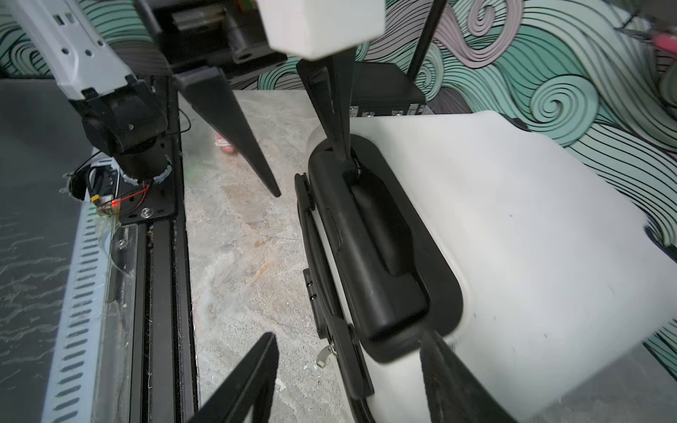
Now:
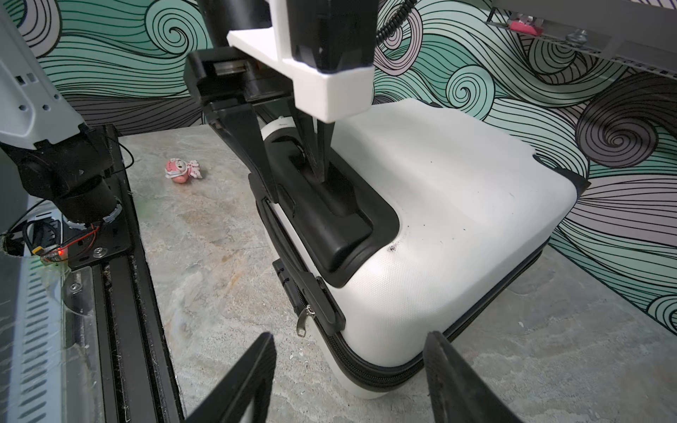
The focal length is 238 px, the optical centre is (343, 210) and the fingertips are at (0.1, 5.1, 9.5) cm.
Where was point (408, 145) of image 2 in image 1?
[483, 180]
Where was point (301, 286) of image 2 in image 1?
[331, 331]
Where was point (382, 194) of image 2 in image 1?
[445, 253]
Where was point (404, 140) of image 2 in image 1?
[479, 170]
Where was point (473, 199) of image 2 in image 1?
[561, 291]
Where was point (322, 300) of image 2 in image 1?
[352, 358]
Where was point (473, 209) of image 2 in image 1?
[559, 306]
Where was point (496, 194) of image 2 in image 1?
[593, 285]
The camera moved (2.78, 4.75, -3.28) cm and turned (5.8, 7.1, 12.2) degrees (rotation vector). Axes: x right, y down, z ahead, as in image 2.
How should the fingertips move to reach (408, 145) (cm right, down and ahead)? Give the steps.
Match in image 1: (483, 180)
Lens distortion: small, but non-square pixels can throw off triangulation
Depth: about 28.5 cm
Right of the camera: about 7.8 cm
Down from the camera: about -7.2 cm
Offset = (right, down, depth) - fingertips = (7.8, -7.2, 28.5) - (0.1, 5.1, 9.5) = (7.7, -12.3, 19.0) cm
Between the fingers? no
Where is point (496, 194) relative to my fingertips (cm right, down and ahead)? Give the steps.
Match in image 1: (593, 285)
Lens distortion: small, but non-square pixels can throw off triangulation
Depth: about 23.7 cm
Right of the camera: about 15.3 cm
Down from the camera: about -1.4 cm
Offset = (right, down, depth) - fingertips = (15.3, -1.4, 23.7) - (0.1, 5.1, 9.5) = (15.2, -6.5, 14.2) cm
Between the fingers? no
